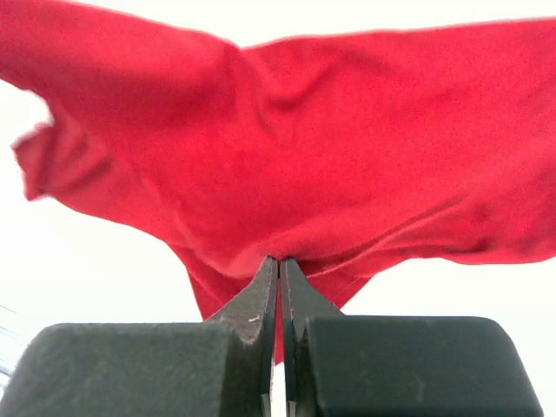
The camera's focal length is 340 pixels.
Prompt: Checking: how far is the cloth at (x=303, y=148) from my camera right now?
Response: 277 millimeters

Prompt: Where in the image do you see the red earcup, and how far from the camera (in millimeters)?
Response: This photo doesn't show any red earcup.

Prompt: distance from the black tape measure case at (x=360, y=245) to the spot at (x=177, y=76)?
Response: I can't tell, because I don't see any black tape measure case.

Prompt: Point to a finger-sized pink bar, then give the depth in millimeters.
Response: I can't answer that: there isn't a finger-sized pink bar in the photo.

